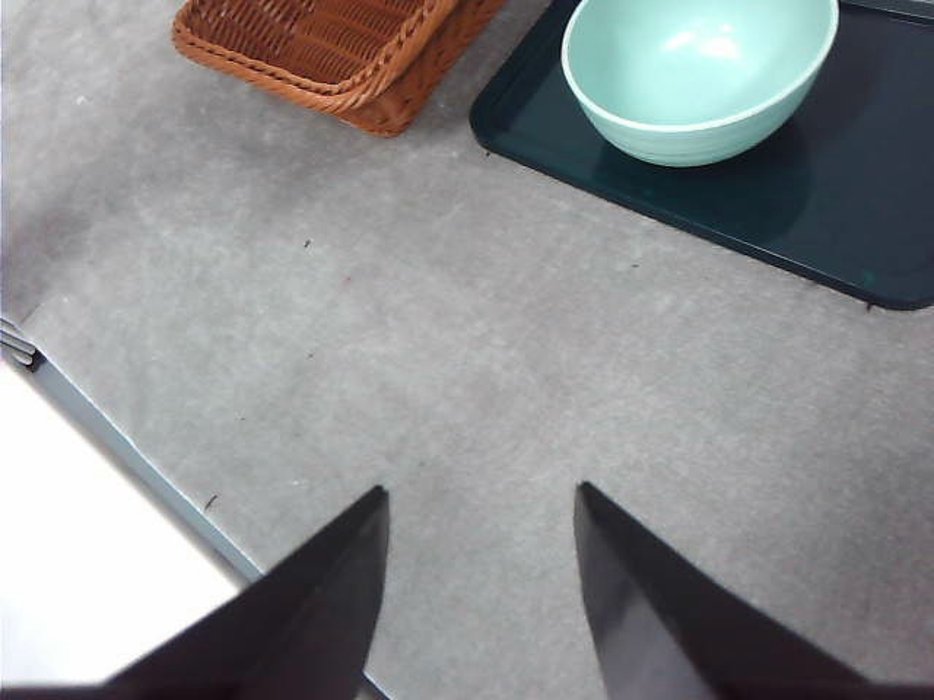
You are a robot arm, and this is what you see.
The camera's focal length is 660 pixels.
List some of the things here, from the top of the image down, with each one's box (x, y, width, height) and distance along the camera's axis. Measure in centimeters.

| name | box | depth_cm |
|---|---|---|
| mint green bowl | [562, 0, 277, 166] | 36.0 |
| brown wicker basket | [172, 0, 333, 136] | 35.4 |
| black tray | [471, 0, 463, 309] | 30.8 |

